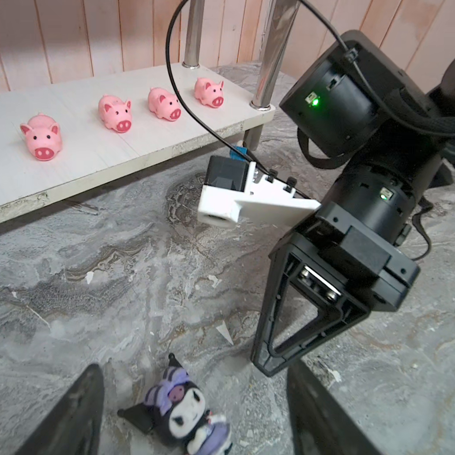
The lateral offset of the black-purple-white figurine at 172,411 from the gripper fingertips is 0.014 meters to the left.
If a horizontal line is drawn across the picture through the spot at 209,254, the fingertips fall below it.
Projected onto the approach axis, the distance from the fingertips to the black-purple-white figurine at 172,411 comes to 0.045 meters.
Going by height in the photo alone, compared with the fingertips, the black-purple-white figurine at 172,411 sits lower.
